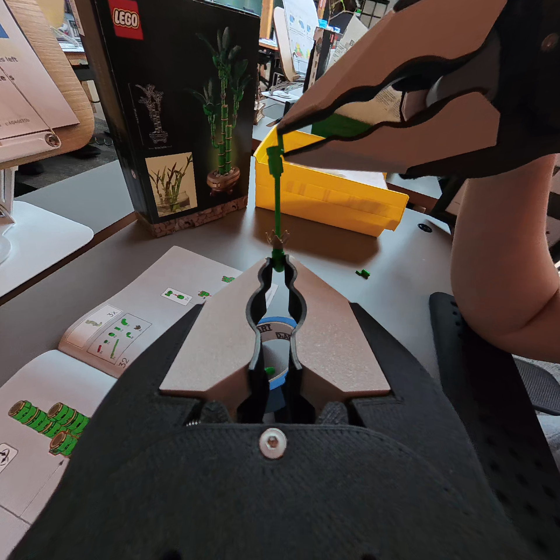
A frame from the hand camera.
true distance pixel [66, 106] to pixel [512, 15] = 37 cm.
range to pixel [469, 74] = 11 cm.
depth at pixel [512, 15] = 10 cm.
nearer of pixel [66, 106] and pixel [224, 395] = Pixel [224, 395].
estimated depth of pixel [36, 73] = 23 cm.
